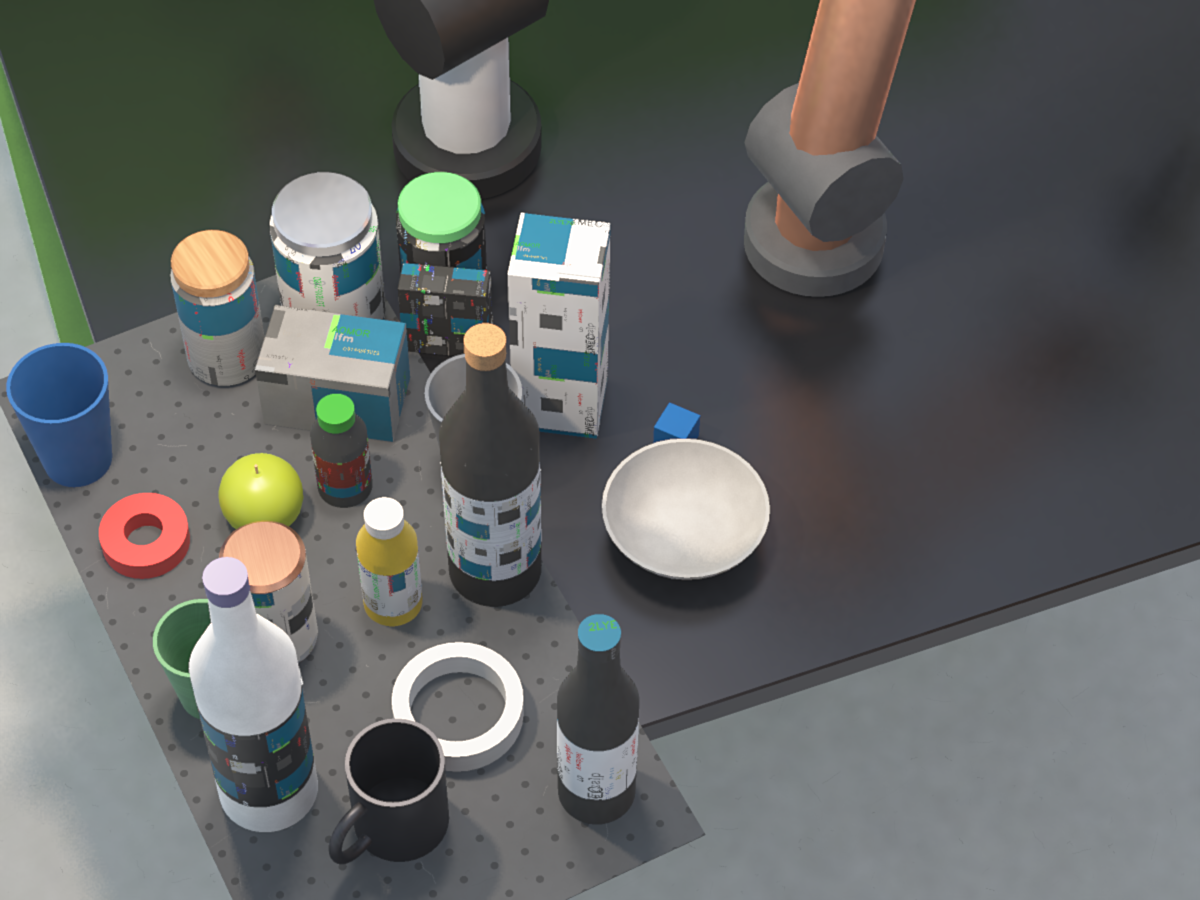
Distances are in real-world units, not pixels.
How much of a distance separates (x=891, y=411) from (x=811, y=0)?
49.5 centimetres

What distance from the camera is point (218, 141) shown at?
233.6 centimetres

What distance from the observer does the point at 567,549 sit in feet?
6.82

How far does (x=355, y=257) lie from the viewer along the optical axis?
209.7 cm

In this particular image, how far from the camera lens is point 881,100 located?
2094mm

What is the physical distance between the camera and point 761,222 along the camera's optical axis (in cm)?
223.9

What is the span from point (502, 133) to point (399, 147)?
9.4 centimetres

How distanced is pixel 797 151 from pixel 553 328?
279 mm

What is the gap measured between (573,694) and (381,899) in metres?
0.23

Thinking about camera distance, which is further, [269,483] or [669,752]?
[669,752]

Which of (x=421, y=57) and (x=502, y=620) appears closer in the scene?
(x=502, y=620)

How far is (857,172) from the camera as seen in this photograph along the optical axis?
2.12 meters

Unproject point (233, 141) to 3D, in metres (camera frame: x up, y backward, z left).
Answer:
(0.284, -2.336, 0.338)

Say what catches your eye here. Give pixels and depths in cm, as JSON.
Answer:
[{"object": "box", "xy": [333, 365], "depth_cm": 208.8}, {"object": "block", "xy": [676, 424], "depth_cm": 211.7}]

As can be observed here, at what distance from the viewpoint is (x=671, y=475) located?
210.6 cm

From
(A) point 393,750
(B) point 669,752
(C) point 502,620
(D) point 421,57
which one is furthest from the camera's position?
(B) point 669,752

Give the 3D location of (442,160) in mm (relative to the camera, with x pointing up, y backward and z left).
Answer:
(260, -2278, 142)

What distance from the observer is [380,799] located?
193.8 centimetres
